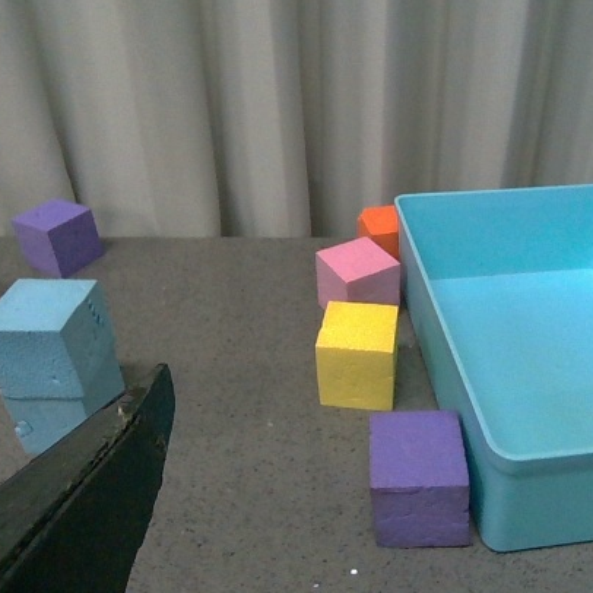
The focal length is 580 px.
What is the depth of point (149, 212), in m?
0.701
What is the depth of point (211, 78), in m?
0.652
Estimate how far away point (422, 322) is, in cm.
48.2
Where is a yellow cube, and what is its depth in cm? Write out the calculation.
Pixel: (357, 341)
Edges: (352, 406), (359, 303)
Span in the image = √((359 − 352)² + (406 − 303)²) = 103 px
Physical span ≈ 8.2 cm
Distance from the camera = focal length × physical span ÷ span in the image = 580 × 8.2 ÷ 103 = 46.2 cm
